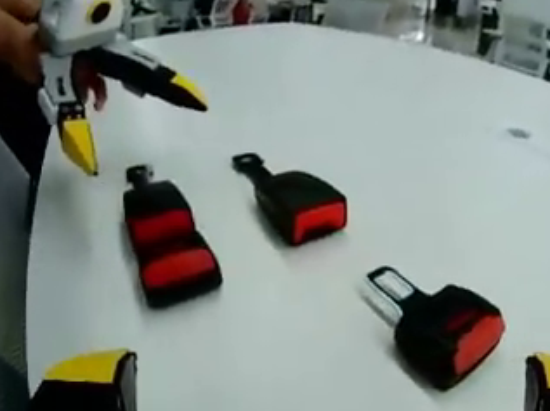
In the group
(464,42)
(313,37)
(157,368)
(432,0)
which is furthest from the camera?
(432,0)

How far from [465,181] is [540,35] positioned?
132.61 inches

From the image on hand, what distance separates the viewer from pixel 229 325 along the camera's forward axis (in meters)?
0.213

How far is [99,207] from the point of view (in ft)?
1.061

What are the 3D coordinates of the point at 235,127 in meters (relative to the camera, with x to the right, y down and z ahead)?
(-0.054, -0.102, 0.478)

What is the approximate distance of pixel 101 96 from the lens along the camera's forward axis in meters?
0.368

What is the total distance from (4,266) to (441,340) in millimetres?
335

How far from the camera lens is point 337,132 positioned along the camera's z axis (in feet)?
1.494

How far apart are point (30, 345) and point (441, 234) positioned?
0.314 metres

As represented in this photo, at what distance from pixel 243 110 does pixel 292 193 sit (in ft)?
0.992

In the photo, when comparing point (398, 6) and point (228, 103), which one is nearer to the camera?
point (228, 103)

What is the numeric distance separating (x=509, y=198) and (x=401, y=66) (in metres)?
0.621

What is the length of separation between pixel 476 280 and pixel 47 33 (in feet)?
1.356

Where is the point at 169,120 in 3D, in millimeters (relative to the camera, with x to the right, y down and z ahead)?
(-157, -122, 516)

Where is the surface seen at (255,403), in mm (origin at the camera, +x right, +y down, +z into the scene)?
(-12, 101, 169)

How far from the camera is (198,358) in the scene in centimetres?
19.3

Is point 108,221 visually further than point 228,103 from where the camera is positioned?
No

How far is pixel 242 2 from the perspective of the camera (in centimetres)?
495.1

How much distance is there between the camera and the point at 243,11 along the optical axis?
16.296 feet

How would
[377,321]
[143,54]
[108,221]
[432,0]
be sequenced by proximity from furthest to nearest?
[432,0] → [143,54] → [108,221] → [377,321]

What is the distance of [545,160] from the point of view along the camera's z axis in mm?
387

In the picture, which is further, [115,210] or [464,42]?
[464,42]

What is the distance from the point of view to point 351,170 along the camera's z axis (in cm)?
37.0
